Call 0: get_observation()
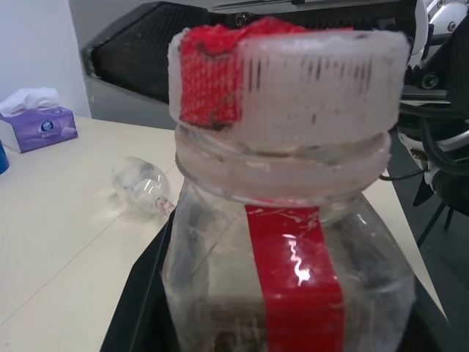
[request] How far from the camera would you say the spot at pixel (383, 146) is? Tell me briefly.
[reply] Looks like 6.6 cm.
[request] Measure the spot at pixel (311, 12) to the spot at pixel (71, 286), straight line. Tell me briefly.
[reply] ~32.3 cm
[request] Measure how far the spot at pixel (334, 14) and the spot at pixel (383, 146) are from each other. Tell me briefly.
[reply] Around 4.7 cm.
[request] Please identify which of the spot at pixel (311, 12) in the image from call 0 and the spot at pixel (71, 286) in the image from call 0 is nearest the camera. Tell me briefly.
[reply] The spot at pixel (311, 12) in the image from call 0 is closest.
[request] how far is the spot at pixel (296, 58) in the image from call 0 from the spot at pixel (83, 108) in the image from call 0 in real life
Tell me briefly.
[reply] That's roughly 91.6 cm.
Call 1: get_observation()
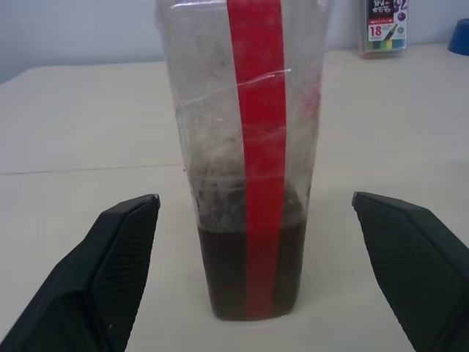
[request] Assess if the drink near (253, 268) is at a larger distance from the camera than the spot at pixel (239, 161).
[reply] Yes.
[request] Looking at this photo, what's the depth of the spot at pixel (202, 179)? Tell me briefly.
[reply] Roughly 9.8 cm from the viewpoint.
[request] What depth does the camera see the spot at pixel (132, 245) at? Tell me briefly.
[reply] About 7.5 cm from the camera.
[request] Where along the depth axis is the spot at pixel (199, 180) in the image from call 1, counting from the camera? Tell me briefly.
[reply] The spot at pixel (199, 180) in the image from call 1 sits about 9.8 cm away.
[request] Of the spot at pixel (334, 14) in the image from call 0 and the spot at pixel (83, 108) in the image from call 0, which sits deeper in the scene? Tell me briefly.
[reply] The spot at pixel (83, 108) in the image from call 0 is further.
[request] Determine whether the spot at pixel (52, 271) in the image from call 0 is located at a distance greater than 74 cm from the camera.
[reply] No.
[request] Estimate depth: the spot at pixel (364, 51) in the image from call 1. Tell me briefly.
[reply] Around 49.4 cm.
